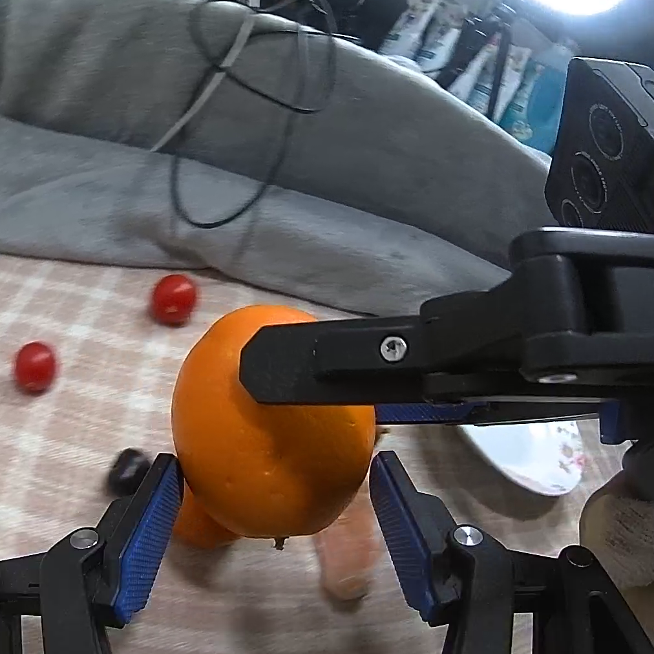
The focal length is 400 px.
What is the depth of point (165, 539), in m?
0.097
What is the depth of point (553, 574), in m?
0.061
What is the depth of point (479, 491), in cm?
24.2
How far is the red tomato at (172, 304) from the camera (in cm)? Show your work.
Real span ≈ 3.3 cm
Edge pixels: (168, 324), (179, 274)
Span in the image = √((179 - 168)² + (324 - 274)²) = 51 px
Distance from the camera = focal length · real span / span in the image = 400 · 3.3 / 51 = 25.9 cm
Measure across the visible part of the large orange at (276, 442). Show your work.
Real span ≈ 6.7 cm
Edge pixels: (205, 334), (330, 523)
Span in the image = √((330 - 205)² + (523 - 334)²) = 227 px
